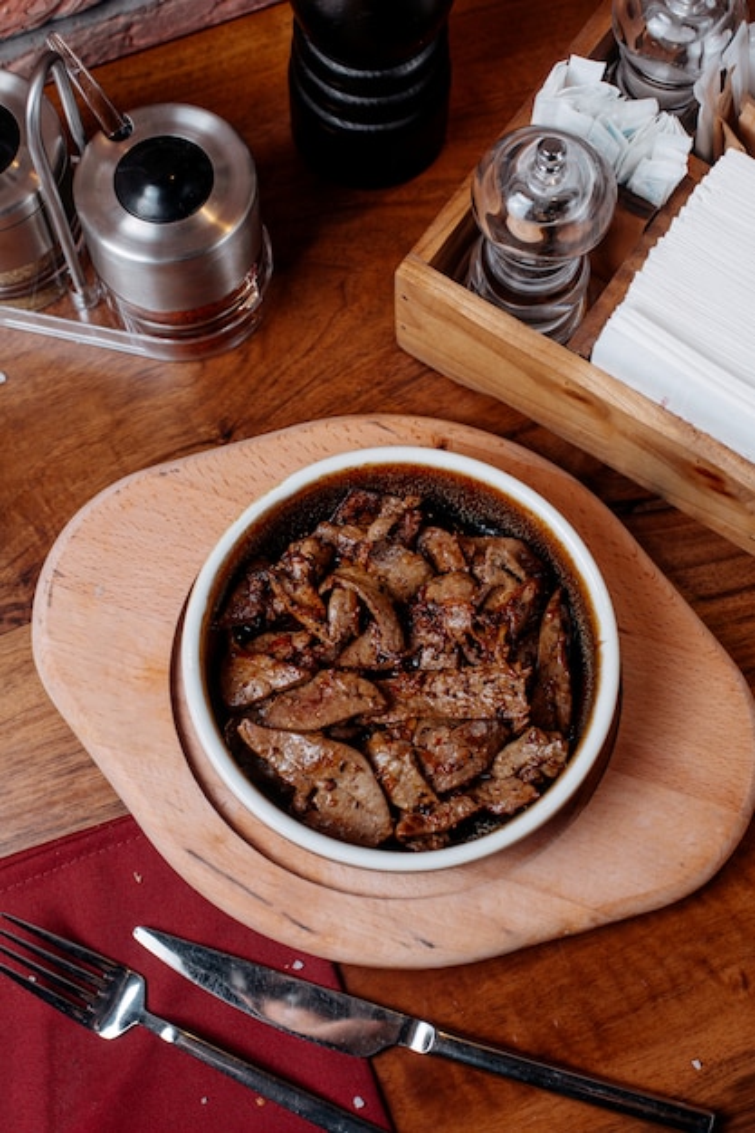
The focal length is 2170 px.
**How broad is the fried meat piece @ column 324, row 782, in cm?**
3.2

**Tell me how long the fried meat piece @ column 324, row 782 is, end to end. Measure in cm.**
6.7

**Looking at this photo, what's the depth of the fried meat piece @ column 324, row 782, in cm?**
77.8

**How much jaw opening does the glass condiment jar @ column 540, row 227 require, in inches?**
2.0

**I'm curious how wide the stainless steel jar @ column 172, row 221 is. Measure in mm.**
68

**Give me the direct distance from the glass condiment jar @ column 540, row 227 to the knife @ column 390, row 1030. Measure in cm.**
30.5

